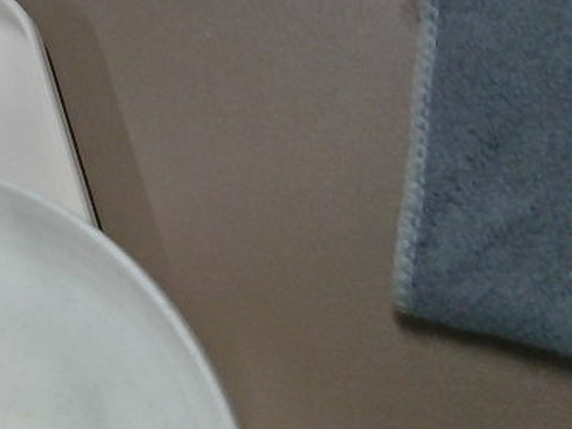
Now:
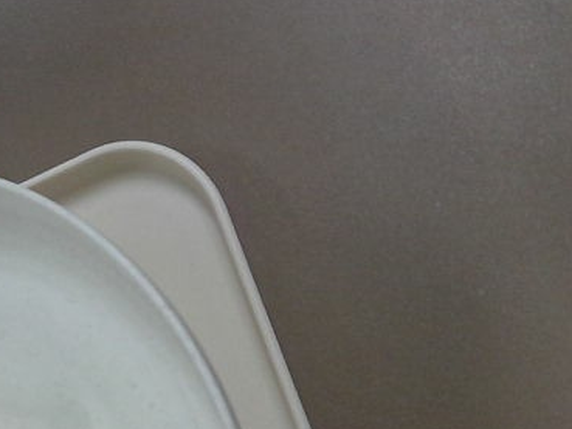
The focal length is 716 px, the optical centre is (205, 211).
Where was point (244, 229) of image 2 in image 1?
[60, 60]
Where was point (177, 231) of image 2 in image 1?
[8, 63]
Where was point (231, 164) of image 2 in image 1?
[53, 6]
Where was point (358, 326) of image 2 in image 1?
[141, 136]
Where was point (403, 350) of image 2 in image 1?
[173, 154]
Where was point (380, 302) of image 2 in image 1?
[158, 116]
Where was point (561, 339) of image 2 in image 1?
[290, 140]
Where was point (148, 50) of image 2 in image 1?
out of view
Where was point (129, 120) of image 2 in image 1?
out of view
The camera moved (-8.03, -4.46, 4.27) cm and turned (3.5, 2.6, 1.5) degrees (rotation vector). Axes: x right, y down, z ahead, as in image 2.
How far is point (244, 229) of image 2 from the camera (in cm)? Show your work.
In image 1: (60, 60)
Lens distortion: small
Without the rotation = (60, 60) rotated by (-3.5, -2.6, -1.5) degrees = (24, 108)
Parallax in x = 24 - 244 = -220 px
Pixels from centre = 24 - 205 = -181 px
Depth = (focal length * move right - pixels from centre * move ahead) / parallax = (716 * (-8.03) - (-181) * 4.27) / (-220) = (-5749.48 - (-772.87)) / (-220) = -4976.61 / (-220) = 22.6 cm
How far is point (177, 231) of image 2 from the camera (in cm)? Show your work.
In image 1: (8, 63)
Lens distortion: small
Without the rotation = (8, 63) rotated by (-3.5, -2.6, -1.5) degrees = (-28, 112)
Parallax in x = -28 - 177 = -205 px
Pixels from centre = -28 - 205 = -233 px
Depth = (focal length * move right - pixels from centre * move ahead) / parallax = (716 * (-8.03) - (-233) * 4.27) / (-205) = (-5749.48 - (-994.91)) / (-205) = -4754.57 / (-205) = 23.2 cm
